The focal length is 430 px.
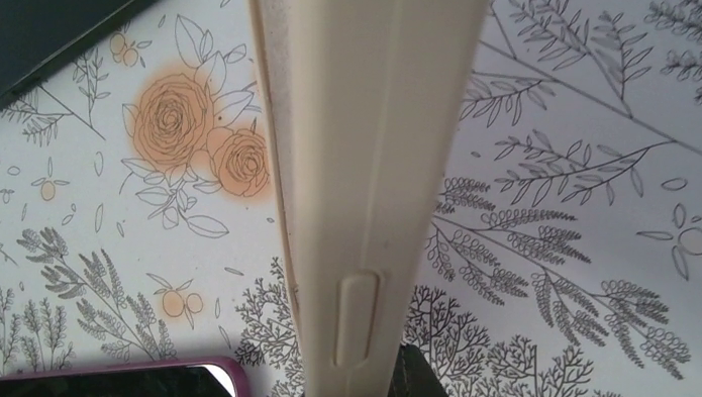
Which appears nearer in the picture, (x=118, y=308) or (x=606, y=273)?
(x=606, y=273)

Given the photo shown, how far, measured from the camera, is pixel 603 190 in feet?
0.432

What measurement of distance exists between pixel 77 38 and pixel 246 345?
154 mm

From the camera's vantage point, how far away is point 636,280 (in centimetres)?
12.7

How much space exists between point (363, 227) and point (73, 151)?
0.204 meters

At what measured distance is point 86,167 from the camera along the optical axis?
20.3cm

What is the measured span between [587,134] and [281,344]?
0.428 feet

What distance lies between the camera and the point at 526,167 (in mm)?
140

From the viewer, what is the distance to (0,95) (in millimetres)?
214

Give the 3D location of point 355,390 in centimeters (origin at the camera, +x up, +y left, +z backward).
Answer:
(-3.0, -0.1, -6.7)

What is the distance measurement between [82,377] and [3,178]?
0.109 metres

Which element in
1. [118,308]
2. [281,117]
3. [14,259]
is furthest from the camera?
[14,259]

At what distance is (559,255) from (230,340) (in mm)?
127

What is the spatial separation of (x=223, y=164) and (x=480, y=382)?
0.415 ft

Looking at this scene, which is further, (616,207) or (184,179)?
(184,179)

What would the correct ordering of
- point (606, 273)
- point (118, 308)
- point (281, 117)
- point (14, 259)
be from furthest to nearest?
point (14, 259) → point (118, 308) → point (281, 117) → point (606, 273)

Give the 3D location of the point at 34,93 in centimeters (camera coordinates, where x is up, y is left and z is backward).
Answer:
(5.1, 15.3, -21.6)

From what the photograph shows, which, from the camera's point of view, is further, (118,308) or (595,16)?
(118,308)

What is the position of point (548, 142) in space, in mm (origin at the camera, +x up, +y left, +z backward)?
(18, -64, -138)

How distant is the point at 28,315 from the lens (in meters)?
0.211

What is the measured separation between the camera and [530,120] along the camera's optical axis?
0.459 ft

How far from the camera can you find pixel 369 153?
1.84 inches

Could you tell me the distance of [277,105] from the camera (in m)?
0.167
